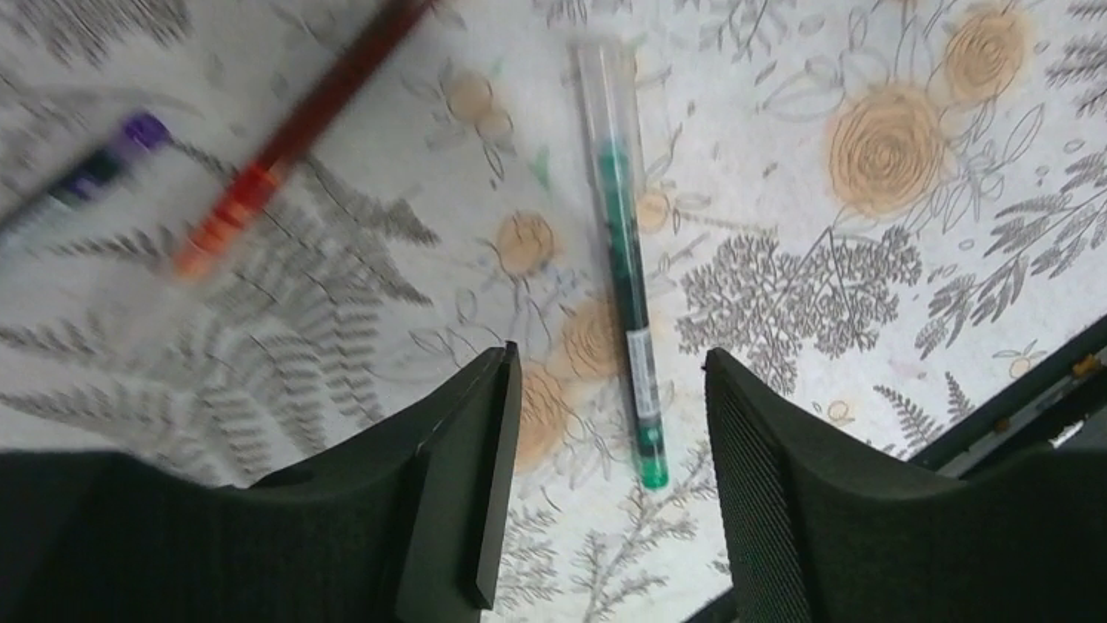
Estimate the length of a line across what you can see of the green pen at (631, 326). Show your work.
Real span ≈ 14.3 cm
Edge pixels: (603, 44), (648, 488)
Span in the image = √((648 - 603)² + (488 - 44)²) = 446 px
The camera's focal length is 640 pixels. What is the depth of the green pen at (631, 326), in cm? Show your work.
Distance from the camera = focal length × real span / span in the image = 640 × 14.3 / 446 = 20.5 cm
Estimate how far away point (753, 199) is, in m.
0.198
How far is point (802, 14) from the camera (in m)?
0.183
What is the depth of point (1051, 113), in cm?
20.7
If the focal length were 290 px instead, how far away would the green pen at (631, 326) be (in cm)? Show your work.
Distance from the camera = focal length × real span / span in the image = 290 × 14.3 / 446 = 9.3 cm
